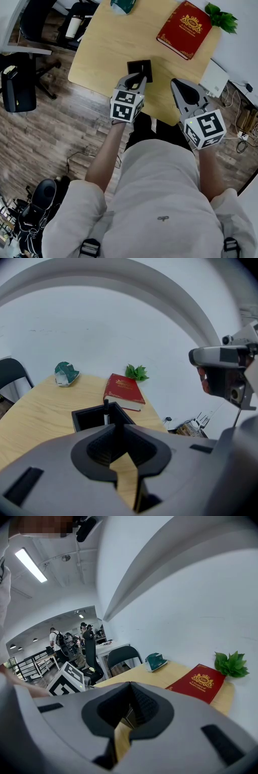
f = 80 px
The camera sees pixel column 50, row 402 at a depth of 19.3 centimetres.
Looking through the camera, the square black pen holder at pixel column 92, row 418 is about 12.6 centimetres away.
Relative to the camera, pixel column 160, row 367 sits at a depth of 60.0 centimetres.
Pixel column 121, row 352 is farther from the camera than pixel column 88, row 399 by 18.2 centimetres.
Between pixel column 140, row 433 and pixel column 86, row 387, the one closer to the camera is pixel column 140, row 433.
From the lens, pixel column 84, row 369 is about 46.4 centimetres away.
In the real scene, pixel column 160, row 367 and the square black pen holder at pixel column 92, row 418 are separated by 61.6 centimetres, point to point.
